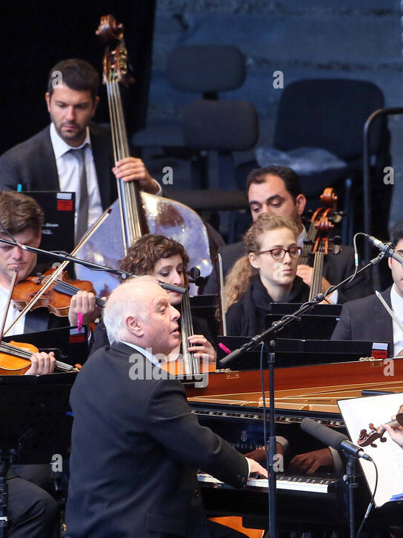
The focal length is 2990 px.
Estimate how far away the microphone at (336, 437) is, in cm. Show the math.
Opposite edges: (301, 421), (373, 461)
Actual span across the view ≈ 23.3 cm
Span in the image = √((373 − 301)² + (461 − 421)²) = 82 px
Distance from the camera = focal length × actual span ÷ span in the image = 2990 × 23.3 ÷ 82 = 849.6 cm
